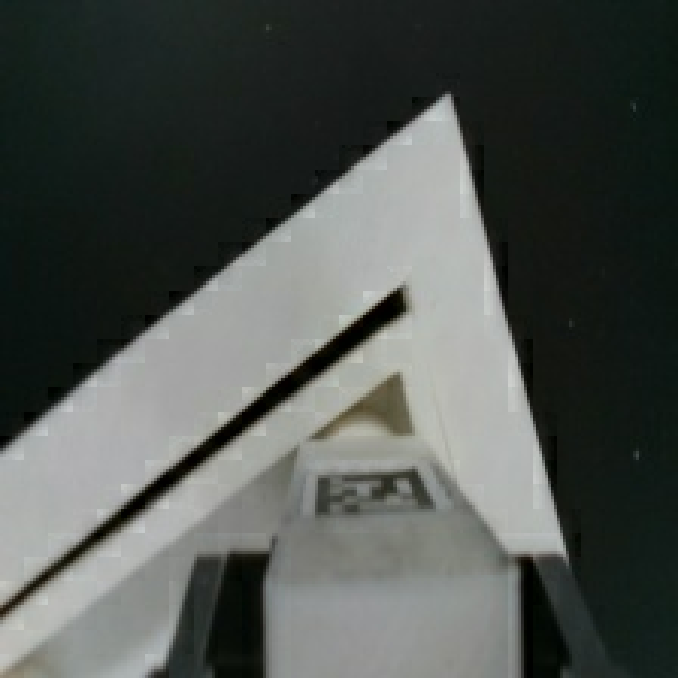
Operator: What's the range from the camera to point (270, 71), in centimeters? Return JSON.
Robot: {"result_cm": 15.1}
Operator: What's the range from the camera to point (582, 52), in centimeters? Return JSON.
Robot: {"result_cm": 14.5}
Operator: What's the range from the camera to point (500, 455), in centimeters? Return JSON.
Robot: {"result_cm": 11.8}
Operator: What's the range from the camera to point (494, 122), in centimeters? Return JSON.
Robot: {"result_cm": 14.7}
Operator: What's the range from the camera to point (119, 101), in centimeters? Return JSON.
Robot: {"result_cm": 15.3}
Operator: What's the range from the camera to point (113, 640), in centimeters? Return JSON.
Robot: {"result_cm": 15.2}
